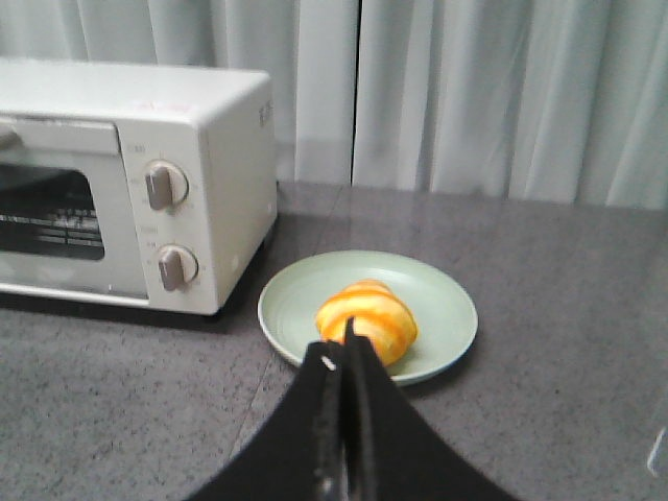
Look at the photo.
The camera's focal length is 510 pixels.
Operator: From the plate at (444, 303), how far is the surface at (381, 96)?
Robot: Approximately 14.0 inches.
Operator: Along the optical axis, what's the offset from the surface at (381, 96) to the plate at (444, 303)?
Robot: Approximately -9.3 inches.
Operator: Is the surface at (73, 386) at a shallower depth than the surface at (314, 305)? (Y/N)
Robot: Y.
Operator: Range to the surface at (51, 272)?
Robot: Approximately 18.1 inches.
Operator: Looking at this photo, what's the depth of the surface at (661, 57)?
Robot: Approximately 25.8 inches.
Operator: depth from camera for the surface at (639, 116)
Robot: Approximately 27.2 inches.
